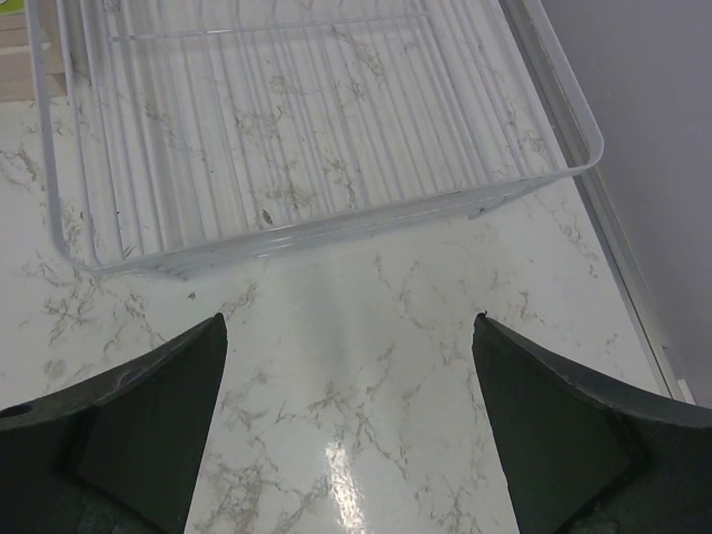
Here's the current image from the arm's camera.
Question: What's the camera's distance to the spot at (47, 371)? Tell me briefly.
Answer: Looks like 28.2 cm.

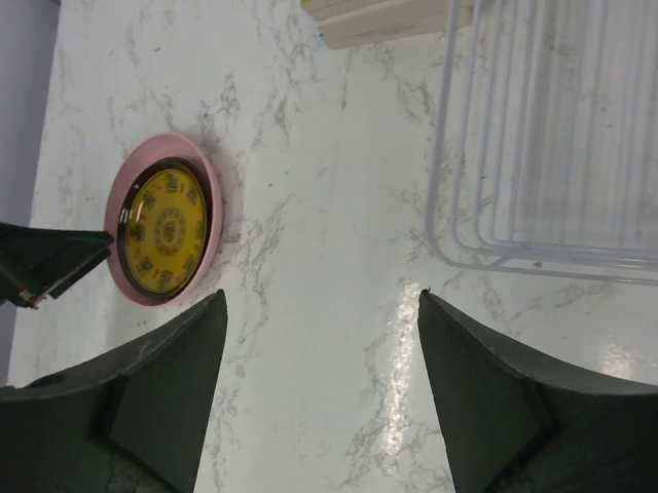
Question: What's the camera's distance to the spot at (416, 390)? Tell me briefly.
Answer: Looks like 30.9 cm.

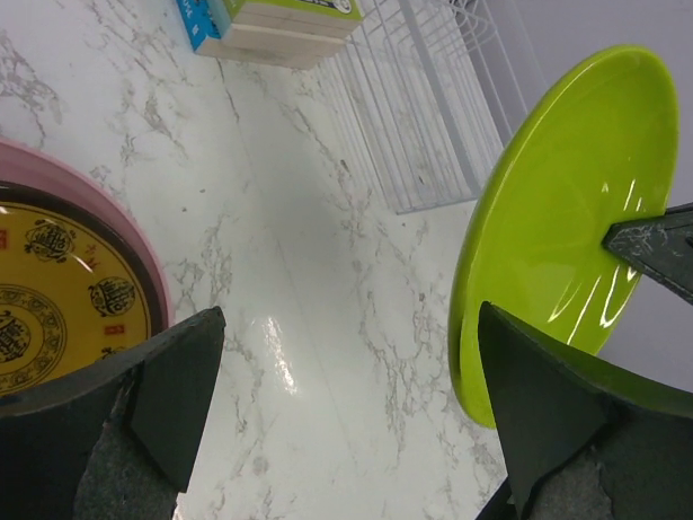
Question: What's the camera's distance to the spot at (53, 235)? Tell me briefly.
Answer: Looks like 24.2 cm.

